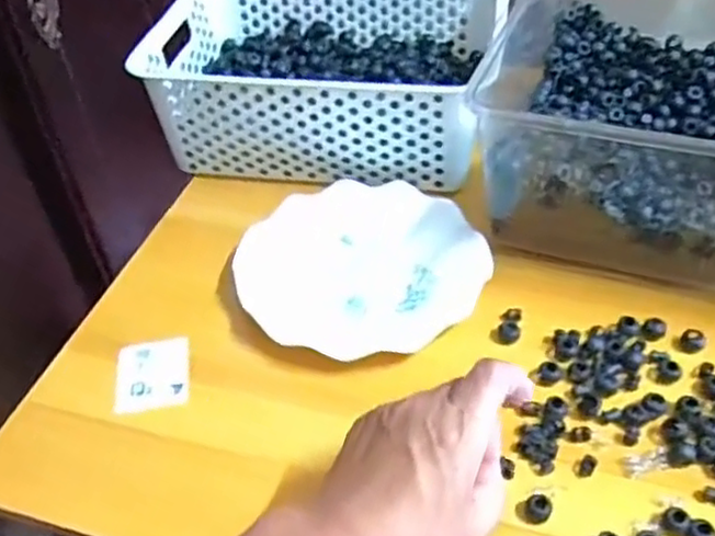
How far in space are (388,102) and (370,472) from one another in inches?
12.82

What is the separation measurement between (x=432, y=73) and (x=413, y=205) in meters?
0.156

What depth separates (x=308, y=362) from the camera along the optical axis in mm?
535

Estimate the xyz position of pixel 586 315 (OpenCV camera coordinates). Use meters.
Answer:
(0.168, 0.035, 0.561)

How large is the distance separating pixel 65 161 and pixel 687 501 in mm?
798

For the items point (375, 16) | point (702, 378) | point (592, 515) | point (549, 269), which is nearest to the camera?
point (592, 515)

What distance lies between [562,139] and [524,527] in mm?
293

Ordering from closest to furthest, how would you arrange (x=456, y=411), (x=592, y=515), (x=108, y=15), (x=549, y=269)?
(x=456, y=411) < (x=592, y=515) < (x=549, y=269) < (x=108, y=15)

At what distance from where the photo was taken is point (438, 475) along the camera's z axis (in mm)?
357

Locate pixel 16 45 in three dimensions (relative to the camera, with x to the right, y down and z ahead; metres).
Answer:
(-0.372, -0.243, 0.825)

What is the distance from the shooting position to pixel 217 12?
773 mm

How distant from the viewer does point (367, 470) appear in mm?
370

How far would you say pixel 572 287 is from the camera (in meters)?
0.579

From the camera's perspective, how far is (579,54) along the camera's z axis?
0.697 m

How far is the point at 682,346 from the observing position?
1.725 feet

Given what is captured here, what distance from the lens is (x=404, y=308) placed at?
1.848ft

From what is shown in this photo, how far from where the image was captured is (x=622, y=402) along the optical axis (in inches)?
19.38

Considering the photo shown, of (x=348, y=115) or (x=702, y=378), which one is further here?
(x=348, y=115)

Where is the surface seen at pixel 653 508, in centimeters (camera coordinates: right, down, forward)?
(17.1, 13.9, 44.4)

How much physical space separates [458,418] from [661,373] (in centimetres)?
20.2

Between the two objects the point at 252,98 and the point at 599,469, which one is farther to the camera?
the point at 252,98

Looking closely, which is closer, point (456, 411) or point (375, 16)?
point (456, 411)

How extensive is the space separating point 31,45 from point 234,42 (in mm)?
238
